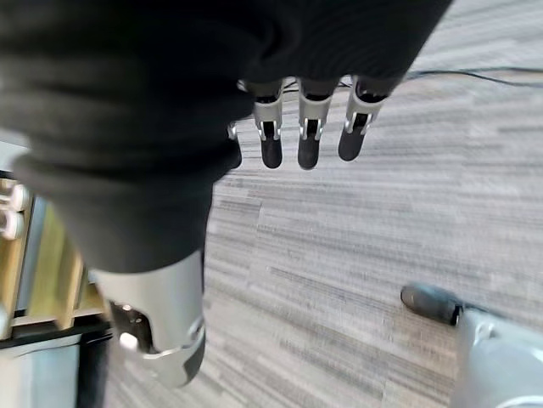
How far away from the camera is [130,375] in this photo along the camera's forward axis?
3.991ft

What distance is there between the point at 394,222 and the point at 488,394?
0.39m

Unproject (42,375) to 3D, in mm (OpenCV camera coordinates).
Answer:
(-870, 628, 1054)

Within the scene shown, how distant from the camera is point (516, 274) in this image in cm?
46.2

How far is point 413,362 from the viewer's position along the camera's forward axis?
0.54 m

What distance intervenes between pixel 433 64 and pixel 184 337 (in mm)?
737

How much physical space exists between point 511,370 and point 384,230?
36.3 centimetres

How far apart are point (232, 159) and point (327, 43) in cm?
3.5

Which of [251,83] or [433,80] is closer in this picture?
[251,83]

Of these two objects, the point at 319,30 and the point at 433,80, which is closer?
the point at 319,30

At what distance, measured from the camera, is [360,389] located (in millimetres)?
596

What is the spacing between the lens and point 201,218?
6.5 cm

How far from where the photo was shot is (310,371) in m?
0.67

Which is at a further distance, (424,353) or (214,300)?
(214,300)

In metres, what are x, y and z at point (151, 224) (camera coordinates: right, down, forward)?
(-0.022, 0.001, 0.054)

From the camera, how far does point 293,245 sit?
2.423 ft

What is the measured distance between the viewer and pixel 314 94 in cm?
11.8

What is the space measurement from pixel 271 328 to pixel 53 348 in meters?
0.98

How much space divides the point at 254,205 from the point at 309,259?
0.836ft

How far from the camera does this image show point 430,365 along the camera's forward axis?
0.52m

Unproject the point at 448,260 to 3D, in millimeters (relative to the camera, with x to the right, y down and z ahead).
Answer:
(372, 82, 523)

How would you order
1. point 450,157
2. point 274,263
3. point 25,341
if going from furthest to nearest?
point 25,341
point 274,263
point 450,157

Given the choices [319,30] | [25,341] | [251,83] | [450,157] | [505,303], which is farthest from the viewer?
[25,341]
